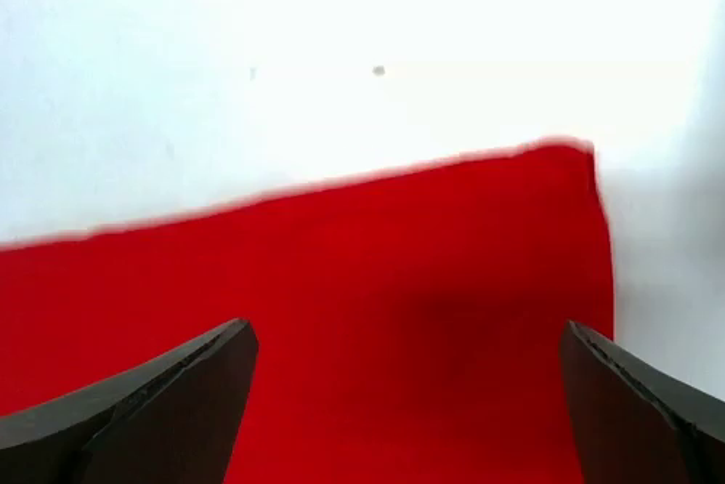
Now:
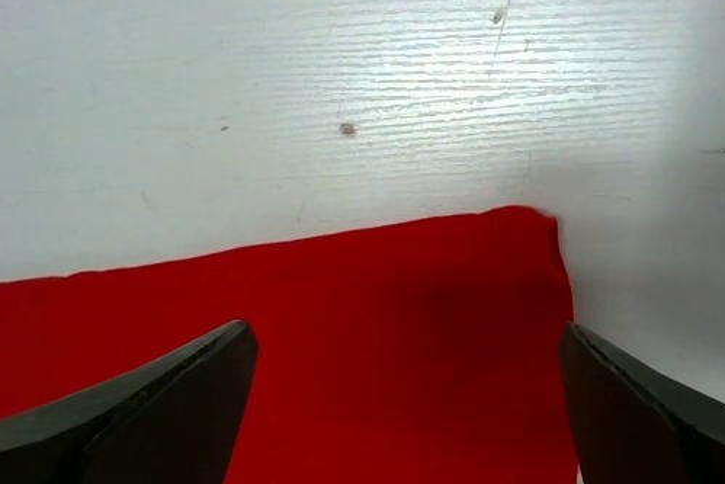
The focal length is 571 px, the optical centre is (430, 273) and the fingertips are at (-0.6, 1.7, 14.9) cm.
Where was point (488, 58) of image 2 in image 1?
out of view
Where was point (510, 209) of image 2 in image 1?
[544, 146]
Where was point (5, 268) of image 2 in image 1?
[23, 227]
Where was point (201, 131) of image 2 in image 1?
[225, 75]
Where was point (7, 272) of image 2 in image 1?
[26, 232]
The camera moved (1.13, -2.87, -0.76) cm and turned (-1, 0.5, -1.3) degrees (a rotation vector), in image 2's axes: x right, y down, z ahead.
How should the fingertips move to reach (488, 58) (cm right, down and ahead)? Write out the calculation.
Match in image 1: out of view, so can't triangulate
Depth ≈ 21.9 cm
Right of the camera = (x - centre x) · depth / focal length = (488 - 430) · 21.9 / 571 = 2.2 cm
Down from the camera = (y - centre y) · depth / focal length = (58 - 273) · 21.9 / 571 = -8.2 cm
Offset = (right, down, depth) - fingertips = (2.2, -8.2, 21.9) - (-0.6, 1.7, 14.9) = (2.8, -9.9, 7.0) cm
Would the fingertips close on that exact spot? no
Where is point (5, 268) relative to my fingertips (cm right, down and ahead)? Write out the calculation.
Match in image 1: (23, 227)
Lens distortion: small
Corrected for the turn = (23, 227) rotated by (1, -0.5, 1.3) degrees = (16, 207)
Disparity in y = 207 - 268 = -61 px
Pixels from centre = 207 - 273 = -66 px
Depth = (focal length · move down - pixels from centre · move ahead) / disparity = (571 · (-2.87) - (-66) · (-0.76)) / (-61) = (-1638.77 - 50.16) / (-61) = -1688.93 / (-61) = 27.7 cm
Right of the camera ≈ -21.0 cm
Down from the camera ≈ -0.3 cm
Offset = (right, down, depth) - fingertips = (-21.0, -0.3, 27.7) - (-0.6, 1.7, 14.9) = (-20.4, -2.0, 12.8) cm
Would the fingertips close on that exact spot? no
